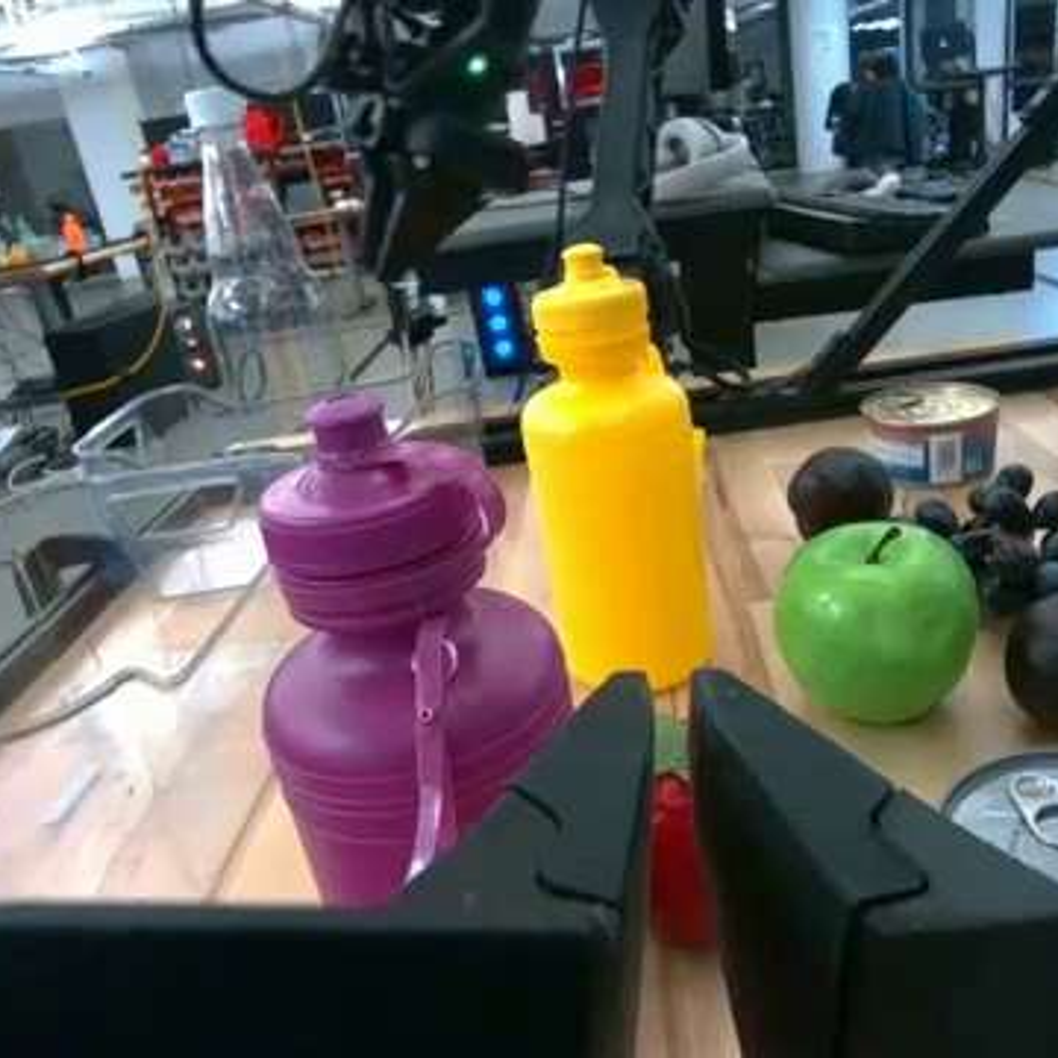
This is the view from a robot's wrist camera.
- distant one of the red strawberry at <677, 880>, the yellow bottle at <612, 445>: the yellow bottle
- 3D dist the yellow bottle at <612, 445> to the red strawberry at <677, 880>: 174 mm
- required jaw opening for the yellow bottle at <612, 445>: 72 mm
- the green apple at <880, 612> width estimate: 76 mm
